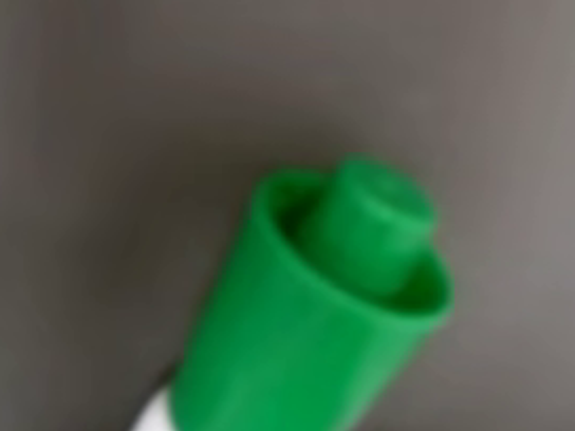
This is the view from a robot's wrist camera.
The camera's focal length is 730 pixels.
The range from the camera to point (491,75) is sixty-eight millimetres.
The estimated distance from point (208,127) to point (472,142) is twenty-six millimetres.
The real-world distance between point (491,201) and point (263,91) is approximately twenty-eight millimetres.
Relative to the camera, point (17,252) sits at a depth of seventy-two millimetres.
